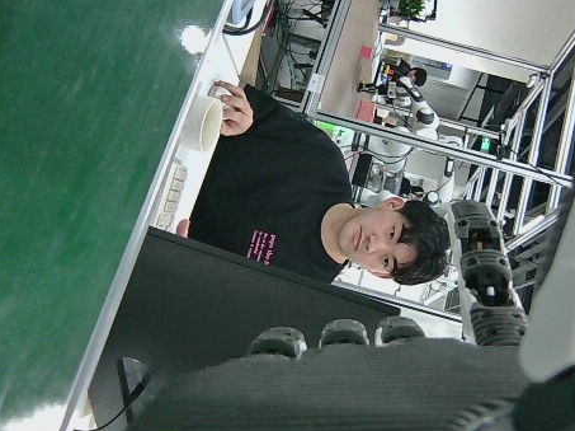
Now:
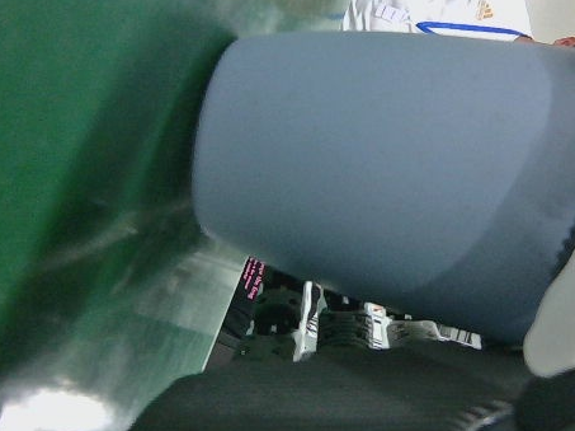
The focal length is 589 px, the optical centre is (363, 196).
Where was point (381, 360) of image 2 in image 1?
on the gripper
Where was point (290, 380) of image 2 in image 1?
on the gripper
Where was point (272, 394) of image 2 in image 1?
on the gripper
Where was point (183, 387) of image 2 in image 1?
on the gripper
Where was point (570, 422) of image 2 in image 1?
on the gripper
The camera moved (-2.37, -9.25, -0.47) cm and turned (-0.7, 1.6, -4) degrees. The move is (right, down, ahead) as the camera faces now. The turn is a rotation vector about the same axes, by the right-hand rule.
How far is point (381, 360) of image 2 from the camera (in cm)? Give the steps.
Same point in image 1: it moves with the camera, so can't triangulate
Estimated depth ≈ 10.3 cm
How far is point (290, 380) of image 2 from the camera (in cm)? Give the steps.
Same point in image 1: it moves with the camera, so can't triangulate
Estimated depth ≈ 9.8 cm
